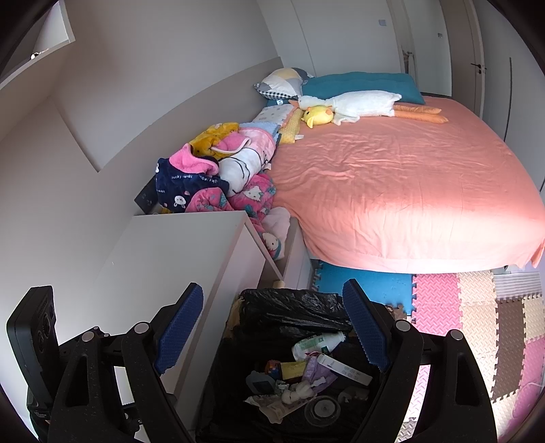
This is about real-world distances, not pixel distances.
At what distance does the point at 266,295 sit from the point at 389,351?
36.1cm

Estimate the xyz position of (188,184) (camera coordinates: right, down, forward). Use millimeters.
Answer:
(-279, -149, 643)

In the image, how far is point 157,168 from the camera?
65.9 cm

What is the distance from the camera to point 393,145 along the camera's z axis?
2.984ft

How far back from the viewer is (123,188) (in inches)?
23.65

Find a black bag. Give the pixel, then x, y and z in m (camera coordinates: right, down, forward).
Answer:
(290,307), at (0.035, 0.160, 0.408)

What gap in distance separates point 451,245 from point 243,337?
0.876 meters

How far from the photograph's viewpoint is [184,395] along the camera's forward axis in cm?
25.2

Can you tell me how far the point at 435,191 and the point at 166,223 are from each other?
0.978 meters

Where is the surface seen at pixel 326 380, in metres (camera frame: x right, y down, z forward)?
(0.129, 0.361, 0.394)

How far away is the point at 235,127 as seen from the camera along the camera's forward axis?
3.009 feet

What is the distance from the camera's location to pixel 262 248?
54.4 centimetres

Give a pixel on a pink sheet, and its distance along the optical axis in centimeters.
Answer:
(392,177), 77.5 centimeters

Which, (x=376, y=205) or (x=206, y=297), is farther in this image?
(x=376, y=205)

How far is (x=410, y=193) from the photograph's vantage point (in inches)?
27.40

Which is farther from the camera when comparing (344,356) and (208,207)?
(208,207)

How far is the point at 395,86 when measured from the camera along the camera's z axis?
1.141 m

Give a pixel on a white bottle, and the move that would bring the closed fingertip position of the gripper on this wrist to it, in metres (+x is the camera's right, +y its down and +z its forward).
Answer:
(317,344), offset (0.108, 0.248, 0.323)

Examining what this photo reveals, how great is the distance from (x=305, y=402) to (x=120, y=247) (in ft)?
2.276
